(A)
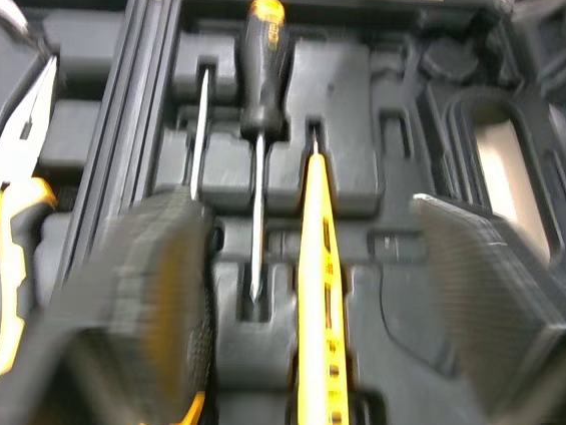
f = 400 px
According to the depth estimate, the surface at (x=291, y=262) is 0.14 m from the camera.
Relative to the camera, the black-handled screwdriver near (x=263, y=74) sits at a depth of 0.18 m.
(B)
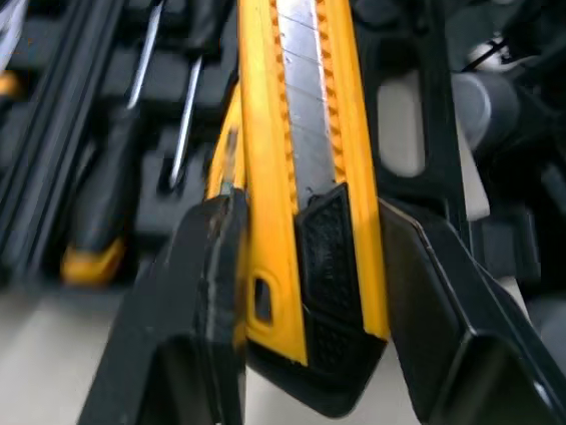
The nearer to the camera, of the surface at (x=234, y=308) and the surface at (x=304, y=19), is the surface at (x=234, y=308).
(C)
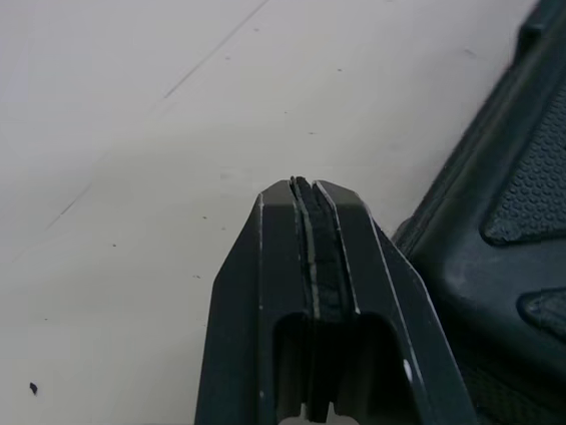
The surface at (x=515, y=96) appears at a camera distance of 0.10 m.
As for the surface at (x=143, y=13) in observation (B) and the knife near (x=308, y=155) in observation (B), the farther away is the surface at (x=143, y=13) in observation (B).
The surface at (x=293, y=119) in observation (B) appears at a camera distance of 0.10 m.
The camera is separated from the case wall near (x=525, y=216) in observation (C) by 0.08 m.
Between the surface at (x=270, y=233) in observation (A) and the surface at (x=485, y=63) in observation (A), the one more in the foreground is the surface at (x=270, y=233) in observation (A).
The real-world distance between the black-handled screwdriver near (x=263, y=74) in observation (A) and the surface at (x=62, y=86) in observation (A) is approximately 0.09 m.
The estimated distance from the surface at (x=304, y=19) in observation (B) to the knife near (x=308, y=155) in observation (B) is 0.04 m.
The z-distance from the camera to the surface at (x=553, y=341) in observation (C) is 0.06 m.
